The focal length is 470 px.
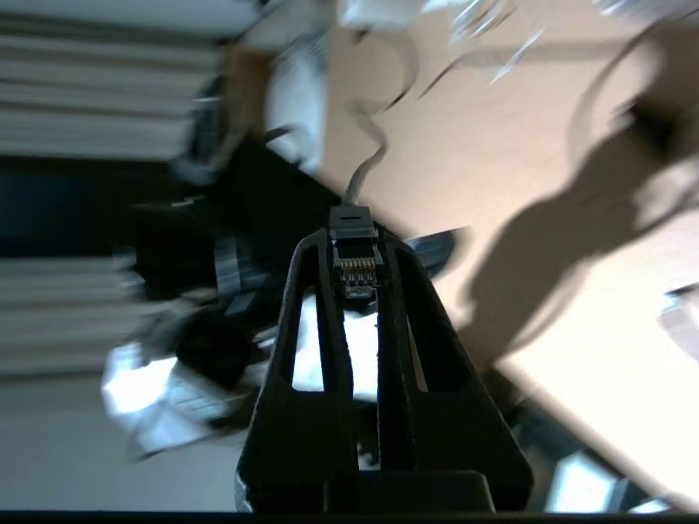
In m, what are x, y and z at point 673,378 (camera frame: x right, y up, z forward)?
(0.256, -0.093, 0.391)

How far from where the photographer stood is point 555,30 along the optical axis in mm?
492

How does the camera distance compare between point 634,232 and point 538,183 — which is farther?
point 538,183

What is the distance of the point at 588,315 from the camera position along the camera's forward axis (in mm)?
469

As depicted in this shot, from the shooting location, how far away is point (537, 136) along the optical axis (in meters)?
0.522

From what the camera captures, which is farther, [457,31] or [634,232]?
[457,31]

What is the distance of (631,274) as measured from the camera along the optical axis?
423 mm

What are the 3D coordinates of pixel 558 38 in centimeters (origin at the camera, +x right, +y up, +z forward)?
(20.9, 22.5, 48.8)

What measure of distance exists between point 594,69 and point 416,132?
35.6 centimetres

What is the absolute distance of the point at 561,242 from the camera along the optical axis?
19.57 inches

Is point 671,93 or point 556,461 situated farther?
point 556,461

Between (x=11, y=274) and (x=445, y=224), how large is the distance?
374.1 cm

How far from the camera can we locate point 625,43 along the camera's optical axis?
41.9cm

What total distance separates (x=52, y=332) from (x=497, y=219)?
399.7cm

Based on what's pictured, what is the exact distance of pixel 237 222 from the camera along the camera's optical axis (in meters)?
0.223

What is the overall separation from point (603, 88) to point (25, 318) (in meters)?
4.215

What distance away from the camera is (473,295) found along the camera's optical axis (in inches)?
25.64
